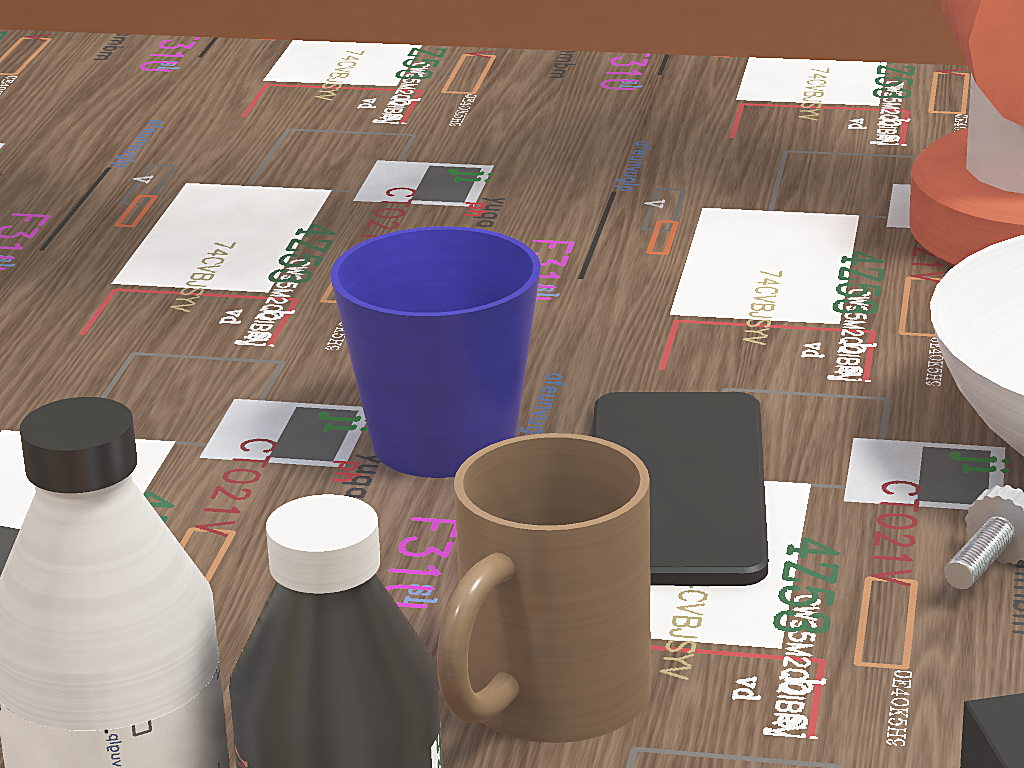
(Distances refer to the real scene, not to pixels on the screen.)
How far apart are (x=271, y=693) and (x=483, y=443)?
1.162 ft

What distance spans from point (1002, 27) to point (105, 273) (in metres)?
0.429

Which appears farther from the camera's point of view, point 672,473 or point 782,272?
point 782,272

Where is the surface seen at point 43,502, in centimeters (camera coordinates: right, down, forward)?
(-12.5, 3.2, 70.3)

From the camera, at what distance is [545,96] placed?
4.673ft

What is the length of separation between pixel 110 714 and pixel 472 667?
0.703ft

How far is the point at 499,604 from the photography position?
875 mm

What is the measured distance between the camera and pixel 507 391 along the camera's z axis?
3.440 ft

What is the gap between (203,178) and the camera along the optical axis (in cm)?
133.8

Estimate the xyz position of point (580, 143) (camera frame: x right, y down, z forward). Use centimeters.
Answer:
(3.5, -12.5, 136.4)

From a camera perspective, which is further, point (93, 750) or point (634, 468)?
point (634, 468)

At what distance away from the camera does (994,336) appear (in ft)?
3.569

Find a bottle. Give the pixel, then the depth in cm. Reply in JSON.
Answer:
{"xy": [102, 611], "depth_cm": 70.1}

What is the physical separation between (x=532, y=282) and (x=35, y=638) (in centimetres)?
37.3

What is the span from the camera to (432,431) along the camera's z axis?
1.044m

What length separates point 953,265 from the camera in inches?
47.82

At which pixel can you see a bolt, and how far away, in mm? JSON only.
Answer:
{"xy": [989, 535], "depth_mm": 968}

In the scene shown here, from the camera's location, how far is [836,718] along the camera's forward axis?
2.959 feet

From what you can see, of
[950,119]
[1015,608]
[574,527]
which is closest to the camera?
[574,527]
